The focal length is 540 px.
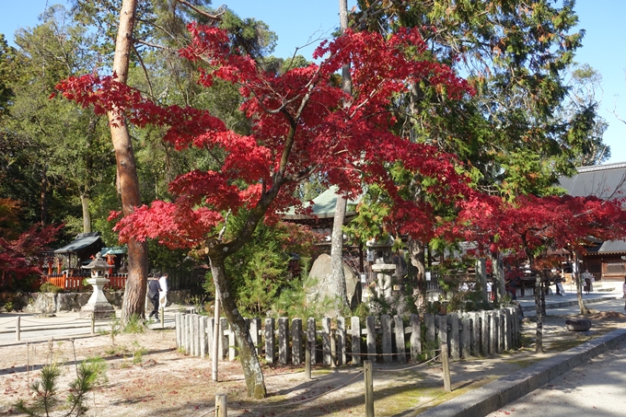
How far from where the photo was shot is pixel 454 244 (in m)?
15.6

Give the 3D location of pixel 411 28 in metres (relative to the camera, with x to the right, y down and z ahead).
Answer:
(2.73, -4.99, 14.93)

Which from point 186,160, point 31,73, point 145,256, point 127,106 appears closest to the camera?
point 127,106

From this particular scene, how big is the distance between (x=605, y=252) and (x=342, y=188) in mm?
38742

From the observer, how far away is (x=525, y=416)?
655 centimetres

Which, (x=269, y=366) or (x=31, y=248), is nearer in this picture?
(x=269, y=366)

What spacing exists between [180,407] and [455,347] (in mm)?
5335

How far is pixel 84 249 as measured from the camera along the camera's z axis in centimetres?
3139

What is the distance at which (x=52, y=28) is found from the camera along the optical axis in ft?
112

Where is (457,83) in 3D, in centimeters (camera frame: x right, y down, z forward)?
(260, -225, 963)

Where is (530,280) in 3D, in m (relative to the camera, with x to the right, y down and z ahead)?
(12.74, 4.20, 31.41)

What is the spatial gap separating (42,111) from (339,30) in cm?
2249

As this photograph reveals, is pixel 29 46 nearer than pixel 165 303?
No

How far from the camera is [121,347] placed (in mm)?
10469

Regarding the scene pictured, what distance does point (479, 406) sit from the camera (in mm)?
6445

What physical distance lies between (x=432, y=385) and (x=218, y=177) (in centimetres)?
416

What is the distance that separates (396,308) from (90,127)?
2518cm

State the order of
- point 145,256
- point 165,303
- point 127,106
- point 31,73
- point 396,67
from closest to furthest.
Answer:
point 127,106 < point 396,67 < point 145,256 < point 165,303 < point 31,73

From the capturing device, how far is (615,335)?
12.7 metres

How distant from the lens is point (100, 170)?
35156 mm

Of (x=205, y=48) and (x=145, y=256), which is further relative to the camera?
(x=145, y=256)

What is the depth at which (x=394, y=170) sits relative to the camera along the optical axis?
14.3m

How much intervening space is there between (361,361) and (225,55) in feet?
17.7
